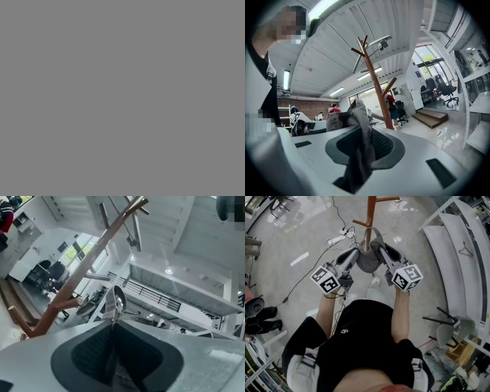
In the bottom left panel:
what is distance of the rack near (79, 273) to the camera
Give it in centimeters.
27.4 centimeters
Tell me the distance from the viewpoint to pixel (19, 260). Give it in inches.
87.8 inches
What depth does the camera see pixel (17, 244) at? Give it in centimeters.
193.3 centimeters
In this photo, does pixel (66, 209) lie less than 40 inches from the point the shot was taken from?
no
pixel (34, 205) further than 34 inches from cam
yes
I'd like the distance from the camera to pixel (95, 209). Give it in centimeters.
199.2 centimeters
